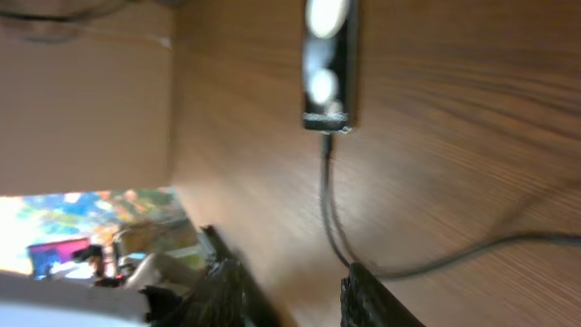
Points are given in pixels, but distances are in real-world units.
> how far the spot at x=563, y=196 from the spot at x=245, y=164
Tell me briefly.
About 0.392 metres apart.
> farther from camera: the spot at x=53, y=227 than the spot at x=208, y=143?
Yes
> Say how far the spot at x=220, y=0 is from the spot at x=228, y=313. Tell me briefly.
About 0.572 metres apart.
